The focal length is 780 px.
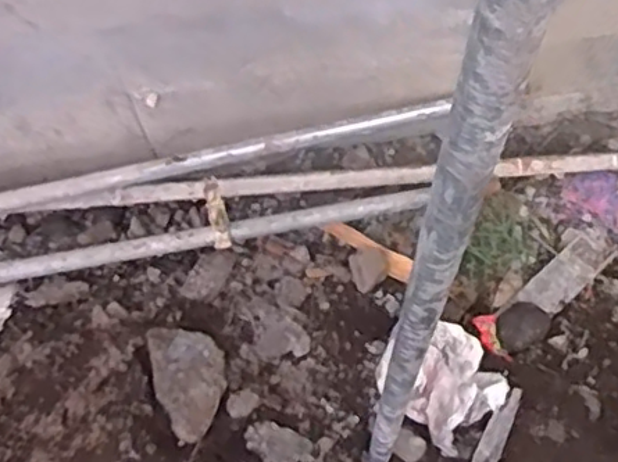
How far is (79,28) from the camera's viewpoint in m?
1.60

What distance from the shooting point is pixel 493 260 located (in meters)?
2.07

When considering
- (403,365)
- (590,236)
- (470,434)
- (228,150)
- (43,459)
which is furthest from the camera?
(590,236)

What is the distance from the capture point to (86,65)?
1709mm

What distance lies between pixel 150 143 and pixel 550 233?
1.10m

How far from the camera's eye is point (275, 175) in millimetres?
2060

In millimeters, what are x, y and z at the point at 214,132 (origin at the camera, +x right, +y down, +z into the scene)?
(-241, -252, 2001)

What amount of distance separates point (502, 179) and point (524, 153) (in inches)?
8.41

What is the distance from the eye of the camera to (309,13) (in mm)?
1673

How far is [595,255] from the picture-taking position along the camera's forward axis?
2093mm

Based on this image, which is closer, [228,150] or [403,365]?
[403,365]

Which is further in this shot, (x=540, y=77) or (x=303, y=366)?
(x=540, y=77)

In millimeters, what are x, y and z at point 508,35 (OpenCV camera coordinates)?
(127, -124, 490)

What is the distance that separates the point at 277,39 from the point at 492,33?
128.1 centimetres

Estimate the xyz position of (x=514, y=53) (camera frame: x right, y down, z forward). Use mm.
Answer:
(134, -116, 505)

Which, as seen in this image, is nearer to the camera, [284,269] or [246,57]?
[246,57]

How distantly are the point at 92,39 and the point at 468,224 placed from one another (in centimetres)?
117.2

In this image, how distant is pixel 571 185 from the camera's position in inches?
86.47

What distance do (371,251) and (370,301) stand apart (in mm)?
134

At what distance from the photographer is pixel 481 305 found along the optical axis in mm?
2000

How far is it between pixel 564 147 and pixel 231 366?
1158 millimetres

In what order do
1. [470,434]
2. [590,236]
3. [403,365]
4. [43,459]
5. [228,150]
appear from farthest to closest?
[590,236] → [228,150] → [470,434] → [43,459] → [403,365]

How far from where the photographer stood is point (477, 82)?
540 millimetres
